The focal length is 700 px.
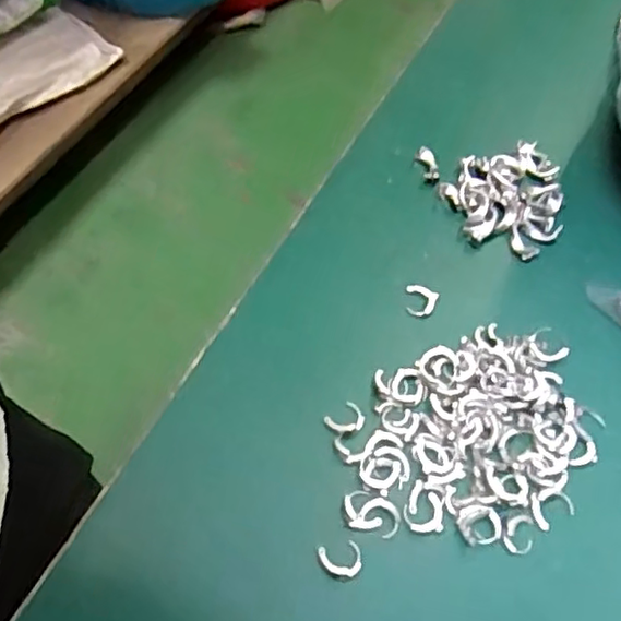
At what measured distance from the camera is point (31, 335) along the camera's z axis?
1.128 m

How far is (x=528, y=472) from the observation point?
0.874ft

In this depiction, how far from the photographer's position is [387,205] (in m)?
0.325

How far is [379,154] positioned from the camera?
13.29 inches

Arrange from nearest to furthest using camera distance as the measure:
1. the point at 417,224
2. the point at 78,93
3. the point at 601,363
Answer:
the point at 601,363 < the point at 417,224 < the point at 78,93

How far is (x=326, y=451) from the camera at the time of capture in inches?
10.54

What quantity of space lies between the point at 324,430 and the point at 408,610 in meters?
0.067

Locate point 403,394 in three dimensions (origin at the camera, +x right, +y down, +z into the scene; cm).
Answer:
(3.5, 3.2, 27.9)

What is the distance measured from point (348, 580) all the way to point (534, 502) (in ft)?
0.237

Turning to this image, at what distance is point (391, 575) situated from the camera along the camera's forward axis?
248 mm

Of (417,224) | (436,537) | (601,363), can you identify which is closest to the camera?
(436,537)

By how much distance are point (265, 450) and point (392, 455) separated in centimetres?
4.7

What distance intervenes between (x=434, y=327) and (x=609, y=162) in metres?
0.129

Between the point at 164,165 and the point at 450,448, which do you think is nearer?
the point at 450,448

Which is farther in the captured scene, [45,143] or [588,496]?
[45,143]

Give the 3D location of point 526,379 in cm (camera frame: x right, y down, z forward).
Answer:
(8.2, 2.6, 27.9)

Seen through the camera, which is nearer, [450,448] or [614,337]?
[450,448]

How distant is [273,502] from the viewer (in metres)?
0.257

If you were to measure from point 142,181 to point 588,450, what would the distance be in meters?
1.109

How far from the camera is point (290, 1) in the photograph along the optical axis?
4.670 feet

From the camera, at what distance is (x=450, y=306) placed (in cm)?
30.2

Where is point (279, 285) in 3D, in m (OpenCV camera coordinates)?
(-0.014, -0.011, 0.303)

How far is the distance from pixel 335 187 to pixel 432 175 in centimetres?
4.7
